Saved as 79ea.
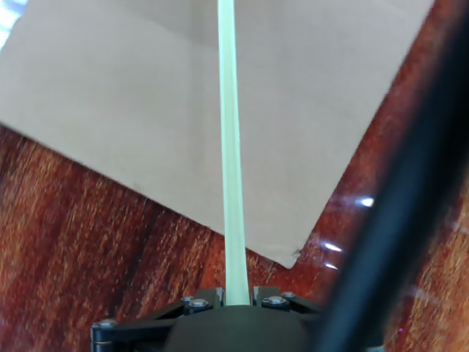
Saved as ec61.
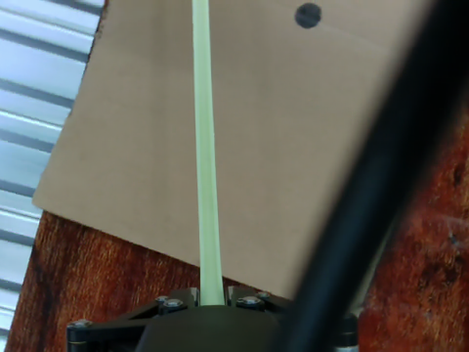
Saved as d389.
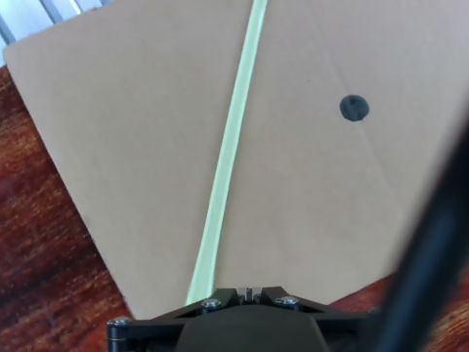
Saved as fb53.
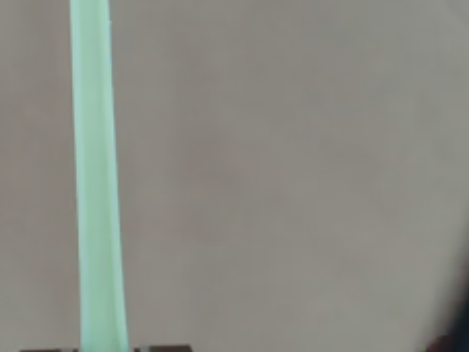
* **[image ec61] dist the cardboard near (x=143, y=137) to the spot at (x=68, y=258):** 4.7 inches
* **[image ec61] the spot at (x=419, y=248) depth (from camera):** 15.4 inches
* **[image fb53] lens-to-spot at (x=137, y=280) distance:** 14.2 inches
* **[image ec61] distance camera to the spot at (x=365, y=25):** 15.0 inches
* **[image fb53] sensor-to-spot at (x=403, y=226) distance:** 14.7 inches
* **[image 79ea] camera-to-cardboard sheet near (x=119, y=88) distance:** 14.0 inches
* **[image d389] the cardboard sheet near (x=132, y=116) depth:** 13.7 inches
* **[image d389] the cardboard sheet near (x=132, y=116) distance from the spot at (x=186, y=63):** 2.3 inches
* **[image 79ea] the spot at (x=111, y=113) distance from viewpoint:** 14.0 inches
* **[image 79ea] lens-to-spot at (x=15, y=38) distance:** 13.9 inches
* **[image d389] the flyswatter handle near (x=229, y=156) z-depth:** 13.6 inches
